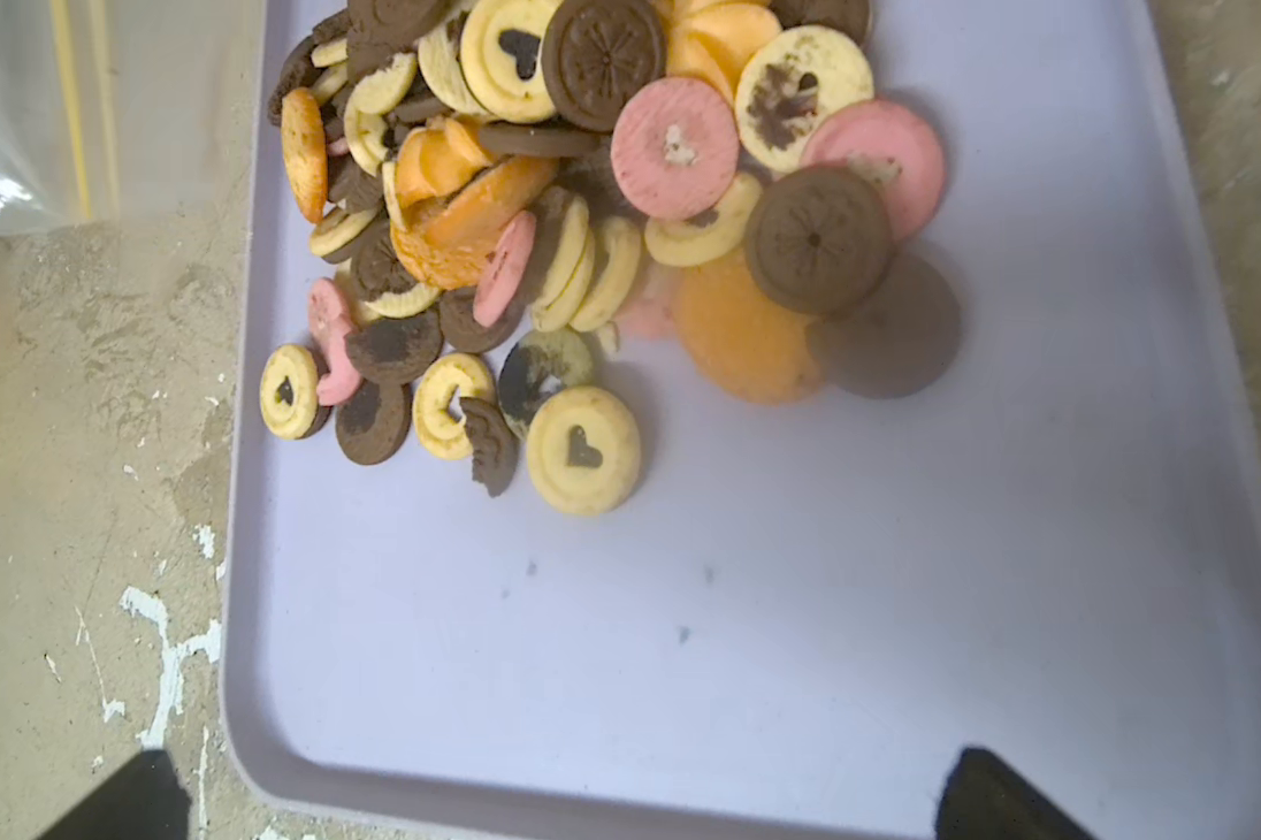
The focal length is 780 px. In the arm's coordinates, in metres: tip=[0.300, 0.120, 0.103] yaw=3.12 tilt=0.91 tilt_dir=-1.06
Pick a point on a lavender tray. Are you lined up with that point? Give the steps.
Lavender tray: pixel (776, 623)
Where the gripper would land if it went straight down: (789, 713)
Offset right in the image ≈ -0.001 m
Offset up in the image ≈ 0.017 m
Image right, in the arm's axes = (cos(yaw), sin(yaw)) = (cos(3.12), sin(3.12)) = (-1.000, 0.022)
Image up, in the arm's axes = (-sin(yaw), cos(yaw)) = (-0.022, -1.000)
Move = offset right × image right + offset up × image up = -0.001 × (-1.000, 0.022) + 0.017 × (-0.022, -1.000) = (0.001, -0.017) m
Target = tip + move = (0.300, 0.120) + (0.001, -0.017) = (0.301, 0.103) m
Length of the move = √(0.001² + (-0.017)²) = 0.017 m
Lined up (within 0.02 m)? 0.017 < 0.02, so yes
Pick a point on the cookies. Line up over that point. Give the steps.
Cookies: pixel (593, 85)
Where the gripper would land if it went straight down: (789, 713)
Offset right in the image ≈ -0.023 m
Offset up in the image ≈ 0.130 m
Image right, in the arm's axes = (cos(yaw), sin(yaw)) = (cos(3.12), sin(3.12)) = (-1.000, 0.022)
Image up, in the arm's axes = (-sin(yaw), cos(yaw)) = (-0.022, -1.000)
Move = offset right × image right + offset up × image up = -0.023 × (-1.000, 0.022) + 0.130 × (-0.022, -1.000) = (0.020, -0.131) m
Target = tip + move = (0.300, 0.120) + (0.020, -0.131) = (0.320, -0.011) m
Length of the move = √(0.020² + (-0.131)²) = 0.133 m
Lined up already (within 0.02 m)? 0.133 ≥ 0.02, so no
